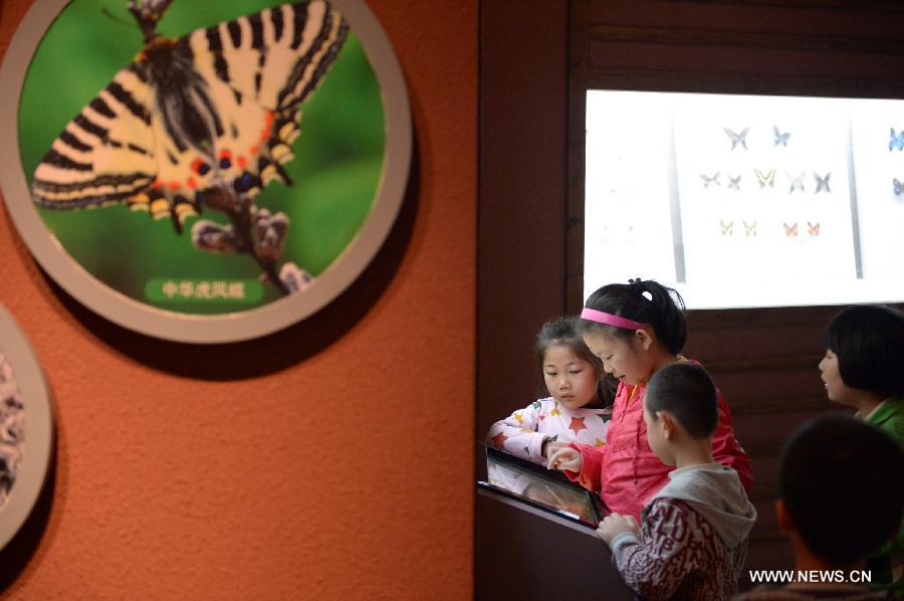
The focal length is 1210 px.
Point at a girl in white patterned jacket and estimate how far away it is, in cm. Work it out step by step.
Pixel: (563, 402)
Opposite edges: (530, 460), (585, 345)
Apparent size = sqrt((585 - 530)^2 + (460 - 345)^2) = 127 px
Real size ≈ 28.8 cm
Depth = focal length * real size / apparent size = 1210 * 28.8 / 127 = 274.4 cm
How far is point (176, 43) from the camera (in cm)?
161.4
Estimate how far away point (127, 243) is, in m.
1.61
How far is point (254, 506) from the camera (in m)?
1.64
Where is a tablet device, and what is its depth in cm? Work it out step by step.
Pixel: (540, 487)
Opposite edges: (481, 451), (603, 516)
Apparent size = sqrt((603 - 481)^2 + (516 - 451)^2) = 138 px
Real size ≈ 24.2 cm
Depth = focal length * real size / apparent size = 1210 * 24.2 / 138 = 212.2 cm
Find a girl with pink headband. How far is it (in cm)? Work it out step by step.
Pixel: (632, 360)
Opposite edges: (636, 279), (638, 519)
Apparent size = sqrt((638 - 636)^2 + (519 - 279)^2) = 240 px
Real size ≈ 47.1 cm
Depth = focal length * real size / apparent size = 1210 * 47.1 / 240 = 237.5 cm
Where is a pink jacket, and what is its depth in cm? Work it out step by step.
Pixel: (639, 462)
Opposite edges: (565, 472), (737, 442)
Apparent size = sqrt((737 - 565)^2 + (472 - 442)^2) = 175 px
Real size ≈ 33.9 cm
Depth = focal length * real size / apparent size = 1210 * 33.9 / 175 = 234.4 cm
